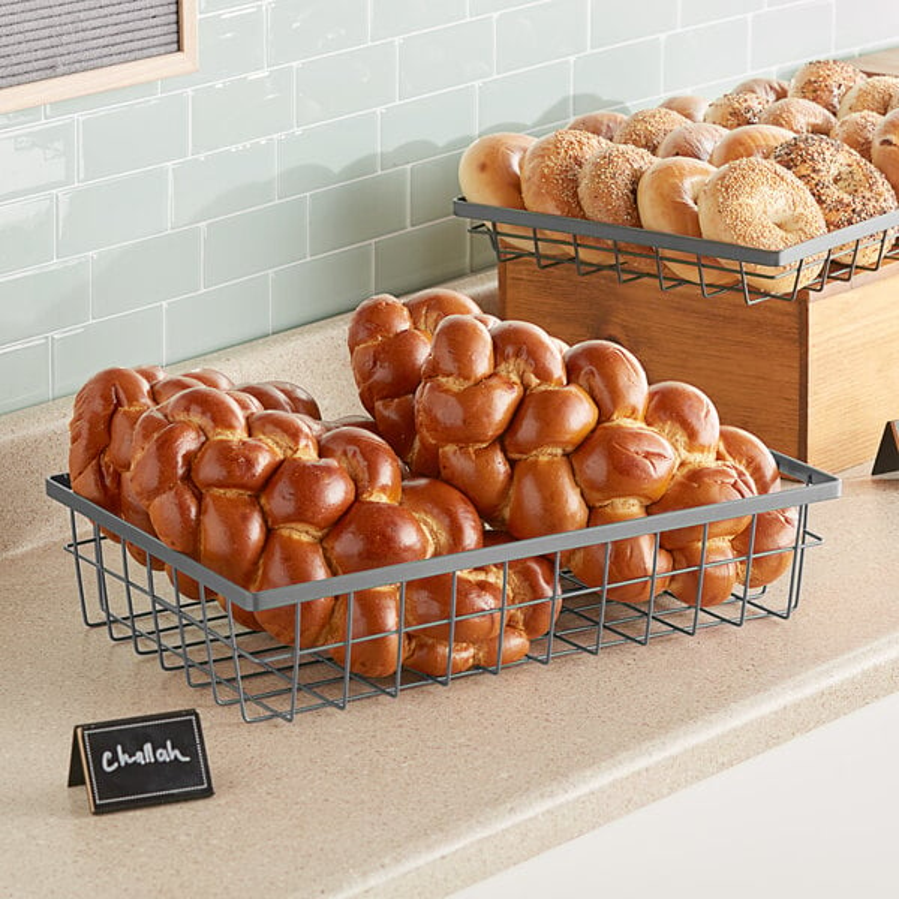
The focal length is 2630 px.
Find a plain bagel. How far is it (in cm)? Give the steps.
Pixel: (674, 204)
Edges: (672, 158), (679, 276)
Size in the image = √((679 - 672)² + (276 - 158)²) = 118 px
Actual size ≈ 9.7 cm
Distance from the camera = focal length × actual size / size in the image = 2630 × 9.7 / 118 = 216.2 cm
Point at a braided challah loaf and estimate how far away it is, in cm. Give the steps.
Pixel: (306, 523)
Edges: (81, 397), (526, 640)
Size in the image = √((526 - 81)² + (640 - 397)²) = 507 px
Actual size ≈ 34.2 cm
Distance from the camera = focal length × actual size / size in the image = 2630 × 34.2 / 507 = 177.4 cm
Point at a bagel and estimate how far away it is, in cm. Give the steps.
Pixel: (761, 218)
Edges: (722, 167), (811, 280)
Size in the image = √((811 - 722)² + (280 - 167)²) = 144 px
Actual size ≈ 11.6 cm
Distance from the camera = focal length × actual size / size in the image = 2630 × 11.6 / 144 = 211.9 cm
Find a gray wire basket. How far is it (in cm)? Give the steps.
Pixel: (328, 682)
Edges: (89, 622), (802, 574)
Size in the image = √((802 - 89)² + (622 - 574)²) = 715 px
Actual size ≈ 51.2 cm
Distance from the camera = focal length × actual size / size in the image = 2630 × 51.2 / 715 = 188.3 cm
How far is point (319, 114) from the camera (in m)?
2.321
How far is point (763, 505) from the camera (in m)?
1.854
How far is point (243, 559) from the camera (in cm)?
175.1
